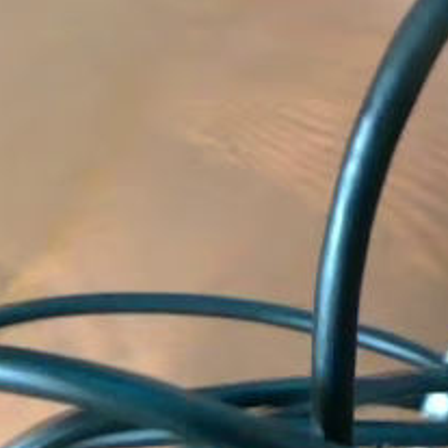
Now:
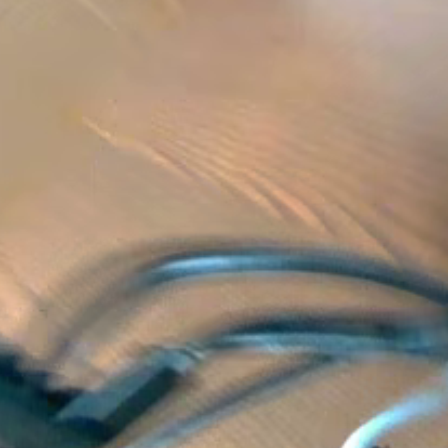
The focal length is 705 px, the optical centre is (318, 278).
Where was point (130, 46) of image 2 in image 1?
[210, 37]
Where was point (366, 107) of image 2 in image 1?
[436, 105]
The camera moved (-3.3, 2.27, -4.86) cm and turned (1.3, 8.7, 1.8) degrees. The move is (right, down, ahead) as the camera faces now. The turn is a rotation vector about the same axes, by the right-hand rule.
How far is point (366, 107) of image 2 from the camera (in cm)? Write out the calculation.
Match in image 1: (436, 105)
Lens distortion: small
Without the rotation = (436, 105) rotated by (-1.3, -8.7, -1.8) degrees = (322, 122)
Disparity in x = 322 - 366 = -44 px
Pixels from centre = 322 - 318 = 4 px
Depth = (focal length * move right - pixels from centre * move ahead) / disparity = (705 * (-3.3) - 4 * (-4.86)) / (-44) = (-2326.5 - (-19.44)) / (-44) = -2307.06 / (-44) = 52.4 cm
